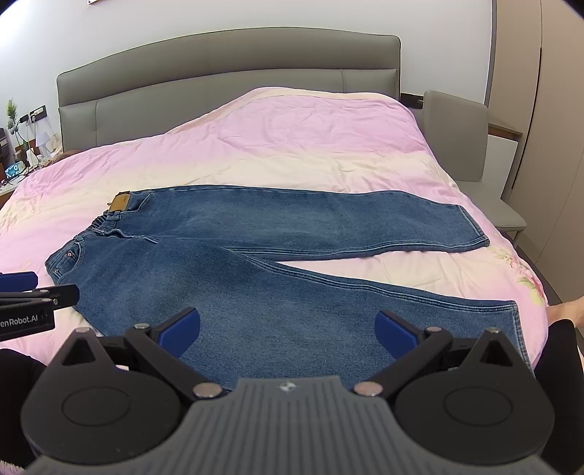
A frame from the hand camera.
Q: So how far away from us is the surface at (x=88, y=245) in this picture? Round it. Write numbers in words.
A: Forty-four centimetres.
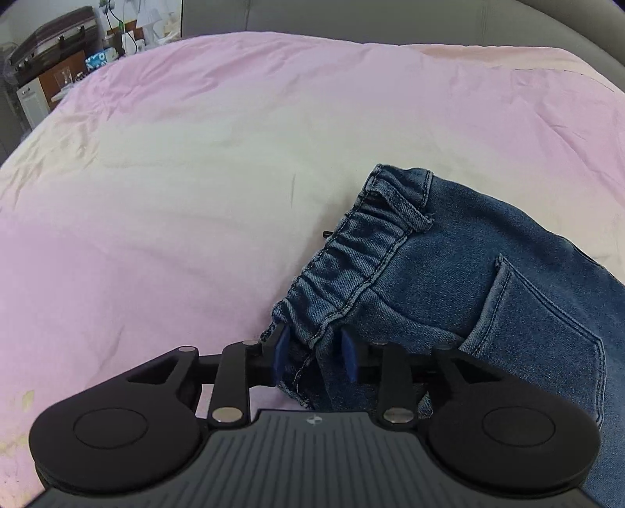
Q: So how far away from us is the surface at (x=200, y=47) in this picture? Round it. Write numbers in words.
A: Forty centimetres.
